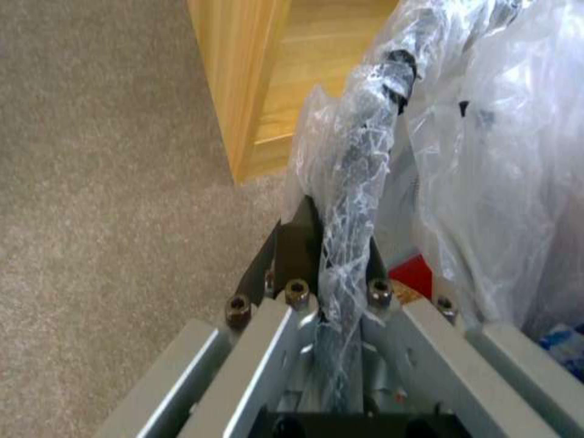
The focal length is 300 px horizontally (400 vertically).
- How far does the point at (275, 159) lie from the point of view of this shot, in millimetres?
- 448 mm
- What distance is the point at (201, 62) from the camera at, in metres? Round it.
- 0.50 m
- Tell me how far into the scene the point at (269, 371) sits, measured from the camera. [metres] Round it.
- 0.08 m
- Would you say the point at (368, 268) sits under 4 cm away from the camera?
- No
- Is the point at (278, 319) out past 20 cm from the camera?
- No
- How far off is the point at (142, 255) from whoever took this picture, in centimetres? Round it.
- 39 cm
